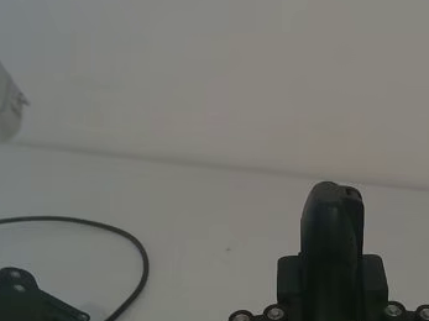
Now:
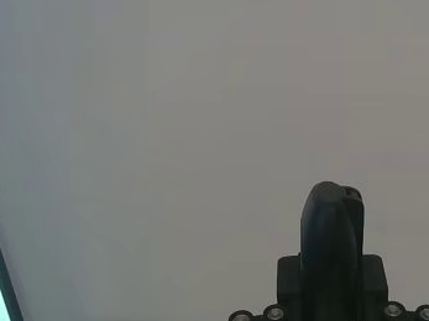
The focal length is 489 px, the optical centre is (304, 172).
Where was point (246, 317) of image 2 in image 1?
on the gripper
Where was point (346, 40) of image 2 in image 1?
out of view
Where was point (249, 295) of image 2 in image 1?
[130, 97]
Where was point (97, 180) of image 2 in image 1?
out of view
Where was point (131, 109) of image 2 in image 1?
out of view
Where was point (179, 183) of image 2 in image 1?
out of view
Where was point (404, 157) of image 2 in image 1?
out of view
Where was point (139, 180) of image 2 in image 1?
out of view
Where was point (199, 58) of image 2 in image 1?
out of view
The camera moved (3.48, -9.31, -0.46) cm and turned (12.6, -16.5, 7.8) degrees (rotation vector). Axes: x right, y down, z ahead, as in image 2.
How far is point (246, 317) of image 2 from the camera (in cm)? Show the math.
Match in image 1: it moves with the camera, so can't triangulate
Depth by eye ≈ 14.4 cm
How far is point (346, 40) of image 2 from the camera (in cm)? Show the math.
Match in image 1: out of view, so can't triangulate
Depth by eye ≈ 46.7 cm
